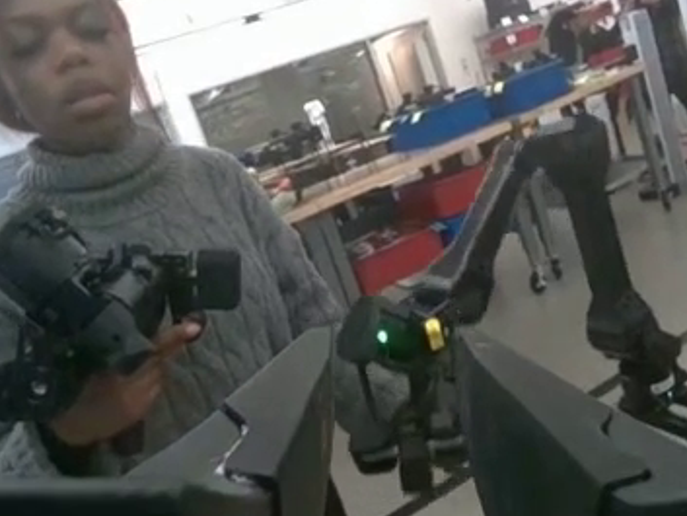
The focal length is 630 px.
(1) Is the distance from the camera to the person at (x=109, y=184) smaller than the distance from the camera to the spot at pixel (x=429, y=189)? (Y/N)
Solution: Y
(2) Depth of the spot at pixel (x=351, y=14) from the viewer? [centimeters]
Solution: 436.2
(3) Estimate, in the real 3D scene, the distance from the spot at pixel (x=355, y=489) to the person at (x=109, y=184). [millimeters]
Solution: 2061
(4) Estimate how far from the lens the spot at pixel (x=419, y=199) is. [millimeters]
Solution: 3559
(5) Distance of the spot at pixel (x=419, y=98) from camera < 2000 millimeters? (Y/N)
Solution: N
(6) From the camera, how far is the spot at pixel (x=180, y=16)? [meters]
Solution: 3.976
